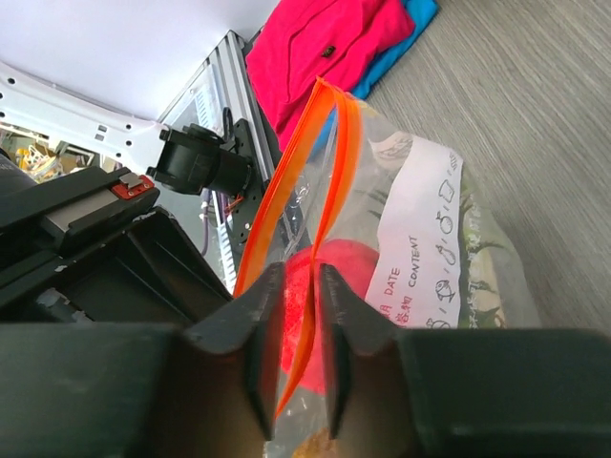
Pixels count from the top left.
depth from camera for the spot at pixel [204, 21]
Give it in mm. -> Approx. 665 millimetres
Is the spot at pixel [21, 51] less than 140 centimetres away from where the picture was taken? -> Yes
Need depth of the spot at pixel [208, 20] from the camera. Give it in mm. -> Approx. 665 millimetres
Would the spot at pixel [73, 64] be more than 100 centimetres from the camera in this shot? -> No
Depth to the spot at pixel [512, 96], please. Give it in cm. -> Approx. 33.3 centimetres
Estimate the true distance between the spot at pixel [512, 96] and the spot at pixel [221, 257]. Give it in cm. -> Approx. 43.3 centimetres
